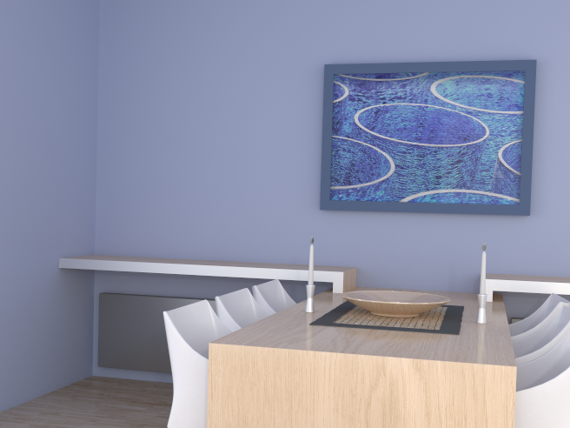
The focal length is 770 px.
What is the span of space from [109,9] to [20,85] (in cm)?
113

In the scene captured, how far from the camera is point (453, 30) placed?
4702 mm

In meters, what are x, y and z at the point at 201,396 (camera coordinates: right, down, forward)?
(-0.31, 0.66, 2.78)

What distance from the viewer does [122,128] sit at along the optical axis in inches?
207

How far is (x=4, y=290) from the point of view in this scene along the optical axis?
4305 mm

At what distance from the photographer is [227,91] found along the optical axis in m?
5.06

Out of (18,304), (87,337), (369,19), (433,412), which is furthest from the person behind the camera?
(87,337)

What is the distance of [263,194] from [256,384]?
2532 millimetres

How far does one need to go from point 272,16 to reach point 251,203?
3.96 feet

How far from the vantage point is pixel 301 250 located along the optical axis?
493cm

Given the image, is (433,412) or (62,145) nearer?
(433,412)

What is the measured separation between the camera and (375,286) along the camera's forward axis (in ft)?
15.8

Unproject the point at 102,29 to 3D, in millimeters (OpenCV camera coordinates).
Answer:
(-1248, -1257, 5294)

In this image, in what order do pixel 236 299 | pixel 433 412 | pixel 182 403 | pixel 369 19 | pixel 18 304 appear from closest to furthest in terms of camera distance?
1. pixel 433 412
2. pixel 182 403
3. pixel 236 299
4. pixel 18 304
5. pixel 369 19

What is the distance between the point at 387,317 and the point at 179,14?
2.76 meters

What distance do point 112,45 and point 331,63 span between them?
1.53 m

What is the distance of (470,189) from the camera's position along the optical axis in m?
4.60

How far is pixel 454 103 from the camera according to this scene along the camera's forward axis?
463 centimetres

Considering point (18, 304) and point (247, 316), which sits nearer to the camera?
point (247, 316)

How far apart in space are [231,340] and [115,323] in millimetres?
2697

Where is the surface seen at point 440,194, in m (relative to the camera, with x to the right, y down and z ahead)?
(0.93, -0.12, 4.64)

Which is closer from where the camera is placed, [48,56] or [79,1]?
[48,56]

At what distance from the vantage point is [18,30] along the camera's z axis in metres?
4.40
